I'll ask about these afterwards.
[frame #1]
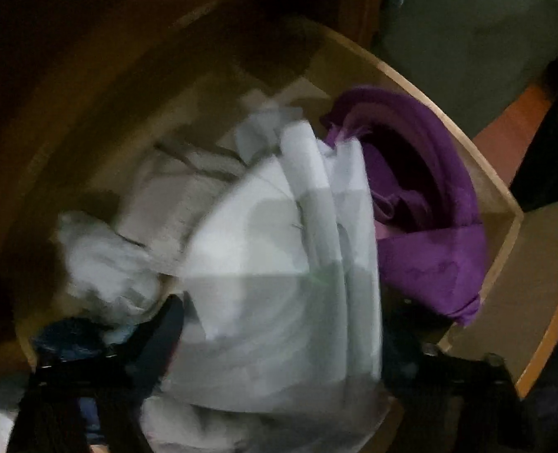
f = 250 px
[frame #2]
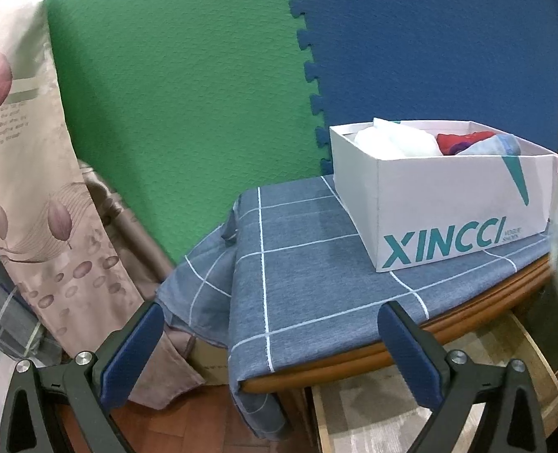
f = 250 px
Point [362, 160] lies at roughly 0.222 m from the camera.
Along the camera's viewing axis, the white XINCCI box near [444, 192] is 0.190 m out.
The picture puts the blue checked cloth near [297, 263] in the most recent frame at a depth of 0.272 m.
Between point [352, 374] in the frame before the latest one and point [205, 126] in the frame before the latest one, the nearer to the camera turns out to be point [352, 374] in the frame before the latest one.
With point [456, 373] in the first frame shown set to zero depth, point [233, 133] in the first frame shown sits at 0.177 m.
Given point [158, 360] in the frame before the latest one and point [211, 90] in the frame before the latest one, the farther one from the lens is point [211, 90] in the frame before the latest one.
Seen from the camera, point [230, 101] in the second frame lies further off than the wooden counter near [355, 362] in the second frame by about 0.314 m.
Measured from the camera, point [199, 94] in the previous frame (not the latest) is 0.228 m away.
